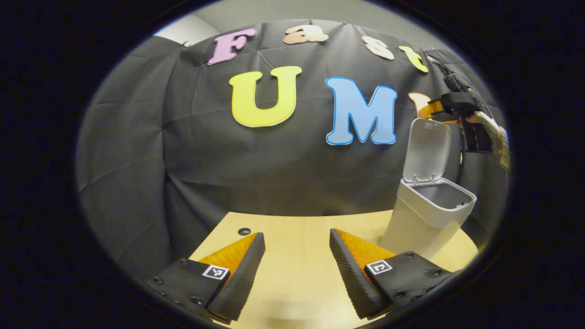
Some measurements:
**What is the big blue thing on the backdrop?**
A letter M

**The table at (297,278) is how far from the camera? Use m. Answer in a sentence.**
That's 0.313 metres.

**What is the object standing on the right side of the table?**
A trash can with its lid open

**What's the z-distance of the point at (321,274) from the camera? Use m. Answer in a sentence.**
It's roughly 0.324 metres from the lens.

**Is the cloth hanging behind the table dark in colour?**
Yes, the cloth behind the table is dark.

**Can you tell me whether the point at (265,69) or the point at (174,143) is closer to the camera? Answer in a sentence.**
The closer one is the point at (265,69).

